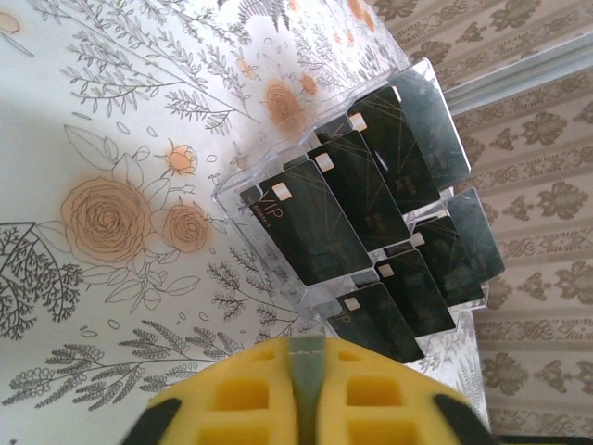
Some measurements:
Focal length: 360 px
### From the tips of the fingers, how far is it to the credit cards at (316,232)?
About 14.3 cm from the credit cards at (316,232).

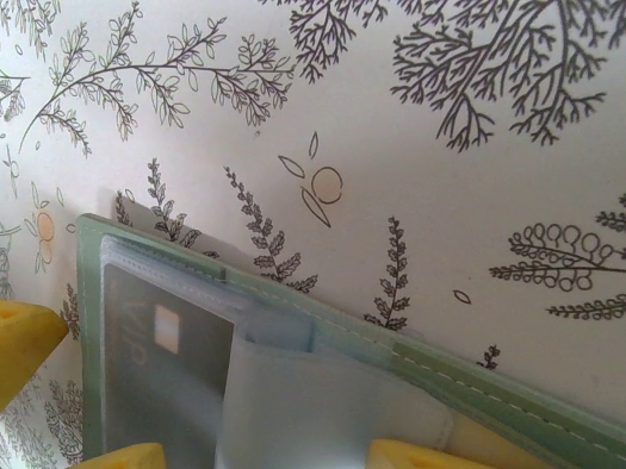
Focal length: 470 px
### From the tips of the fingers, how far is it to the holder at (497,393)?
About 4.5 cm from the holder at (497,393).

